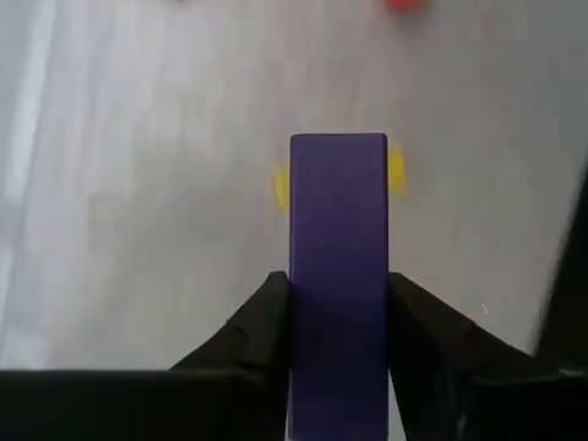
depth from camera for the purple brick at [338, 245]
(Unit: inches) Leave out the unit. 3.7
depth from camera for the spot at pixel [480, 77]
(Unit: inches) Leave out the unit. 10.2
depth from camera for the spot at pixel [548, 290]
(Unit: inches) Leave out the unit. 11.9
